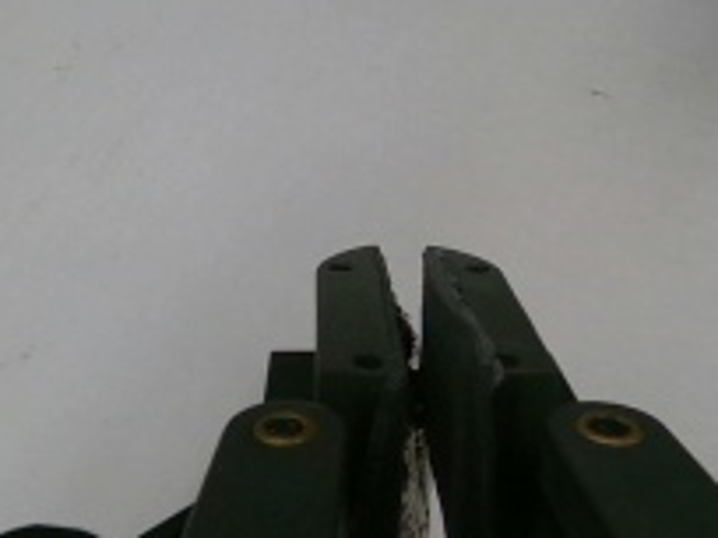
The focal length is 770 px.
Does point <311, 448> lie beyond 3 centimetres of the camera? yes
